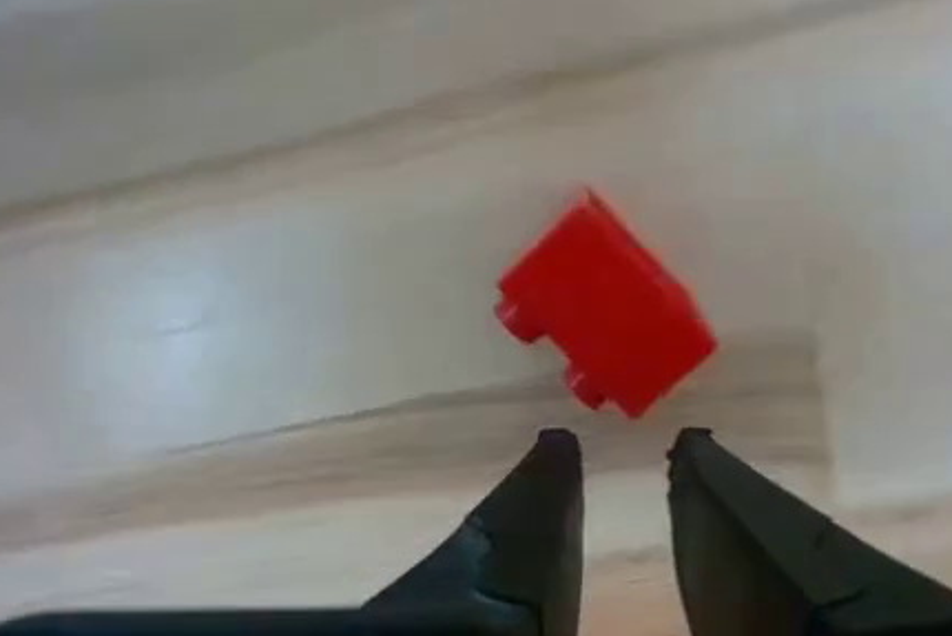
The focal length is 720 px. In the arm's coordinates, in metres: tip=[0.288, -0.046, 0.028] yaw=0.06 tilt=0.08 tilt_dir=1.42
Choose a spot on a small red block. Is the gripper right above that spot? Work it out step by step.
Small red block: at (607, 333)
Where the gripper would land: (618, 419)
Offset right in the image ~ -0.002 m
Offset up in the image ~ 0.015 m
Image right, in the arm's axes = (cos(yaw), sin(yaw)) = (cos(0.06), sin(0.06)) = (0.998, 0.060)
Image up, in the arm's axes = (-sin(yaw), cos(yaw)) = (-0.060, 0.998)
Move = offset right * image right + offset up * image up = -0.002 * (0.998, 0.060) + 0.015 * (-0.060, 0.998) = (-0.003, 0.015) m
Goal = tip + move = (0.288, -0.046) + (-0.003, 0.015) = (0.285, -0.031) m
Distance to move = sqrt((-0.003)**2 + 0.015**2) = 0.015 m
Lined up (within 0.02 m)? 0.015 < 0.02, so yes
